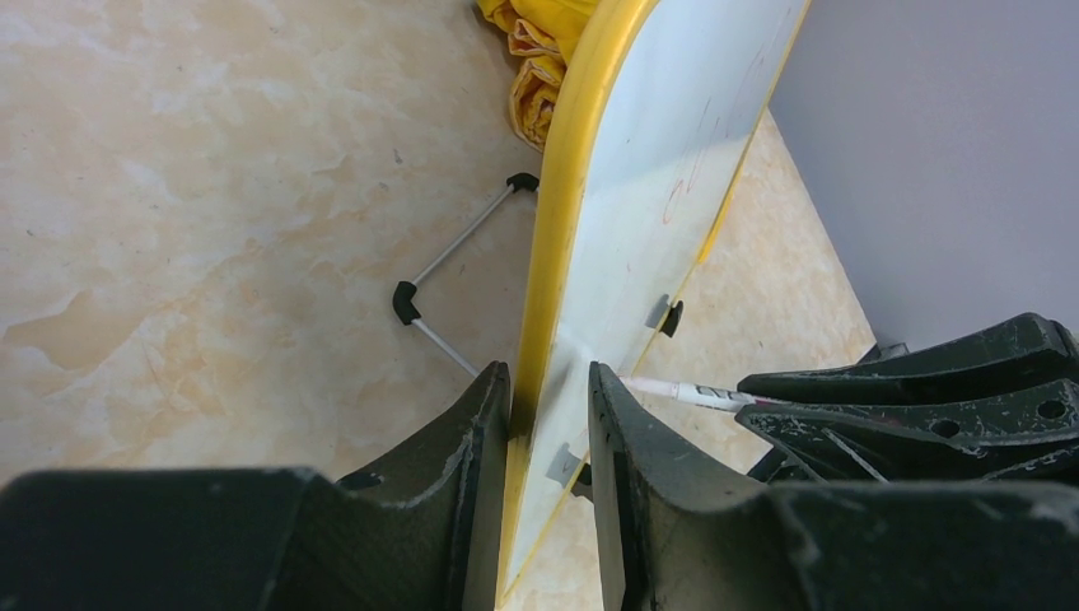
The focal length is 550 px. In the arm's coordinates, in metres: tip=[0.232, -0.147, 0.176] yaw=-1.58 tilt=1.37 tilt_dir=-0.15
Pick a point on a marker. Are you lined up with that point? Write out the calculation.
Marker: at (720, 400)
Going straight down, the gripper lands at: (548, 376)
Offset right in the image ≈ 0.131 m
Offset up in the image ≈ 0.026 m, ignoring height (the point only appears below the landing spot because of the viewpoint)
Image right, in the arm's axes = (cos(yaw), sin(yaw)) = (cos(-1.58), sin(-1.58)) = (-0.009, -1.000)
Image up, in the arm's axes = (-sin(yaw), cos(yaw)) = (1.000, -0.009)
Move = offset right × image right + offset up × image up = 0.131 × (-0.009, -1.000) + 0.026 × (1.000, -0.009) = (0.025, -0.131) m
Target = tip + move = (0.232, -0.147) + (0.025, -0.131) = (0.257, -0.278) m
Length of the move = √(0.025² + (-0.131)²) = 0.133 m
Lined up (within 0.02 m)? 0.133 ≥ 0.02, so no
